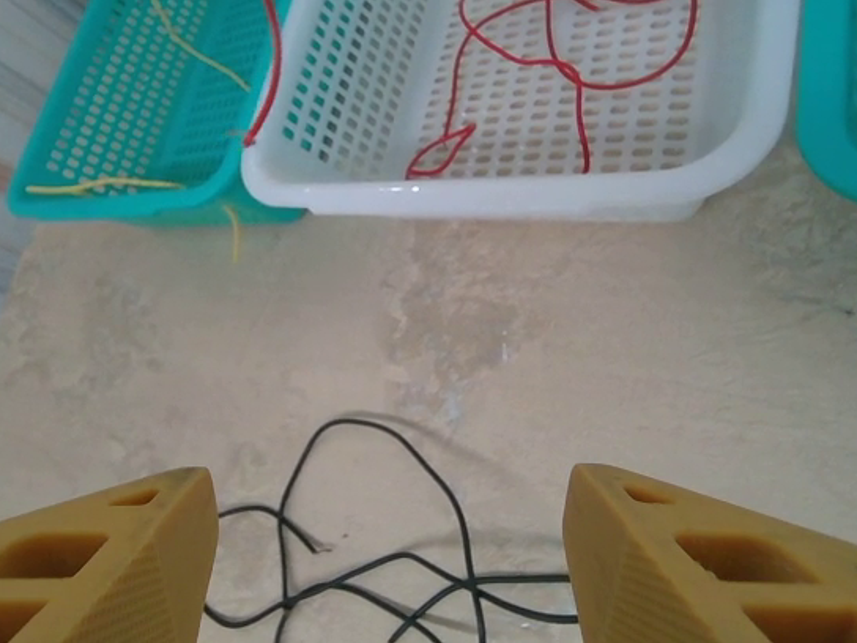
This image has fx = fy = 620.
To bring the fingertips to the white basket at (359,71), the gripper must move 2 cm left, 1 cm up and 36 cm forward.
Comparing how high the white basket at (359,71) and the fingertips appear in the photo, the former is higher.
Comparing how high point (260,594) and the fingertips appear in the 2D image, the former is lower.
